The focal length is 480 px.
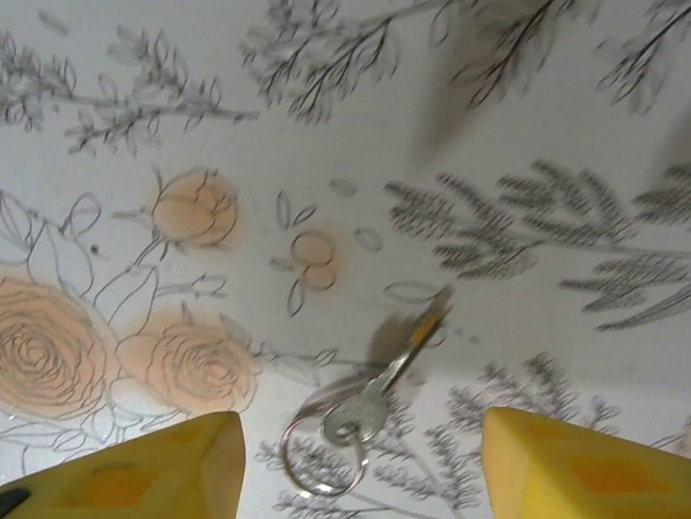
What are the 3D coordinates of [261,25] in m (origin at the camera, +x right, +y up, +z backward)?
(-0.016, 0.044, -0.089)

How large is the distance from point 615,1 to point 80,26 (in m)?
0.099

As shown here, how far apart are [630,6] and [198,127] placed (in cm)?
8.3

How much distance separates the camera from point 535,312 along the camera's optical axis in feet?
0.336

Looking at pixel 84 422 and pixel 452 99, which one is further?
pixel 84 422

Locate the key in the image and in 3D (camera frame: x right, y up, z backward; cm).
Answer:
(373,401), at (0.7, -3.3, -11.4)

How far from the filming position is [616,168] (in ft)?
0.298

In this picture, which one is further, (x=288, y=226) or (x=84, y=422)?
(x=84, y=422)

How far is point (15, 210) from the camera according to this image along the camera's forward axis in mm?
106

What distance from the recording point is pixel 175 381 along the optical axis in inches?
4.63

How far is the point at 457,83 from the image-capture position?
3.49 inches

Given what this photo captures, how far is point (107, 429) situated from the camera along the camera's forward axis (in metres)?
0.125

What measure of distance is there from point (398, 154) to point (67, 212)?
7.3cm

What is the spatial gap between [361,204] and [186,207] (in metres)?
0.037

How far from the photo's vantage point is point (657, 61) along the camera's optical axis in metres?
0.084

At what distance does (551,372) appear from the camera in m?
0.107

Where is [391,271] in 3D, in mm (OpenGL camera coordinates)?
(10, -3, -103)
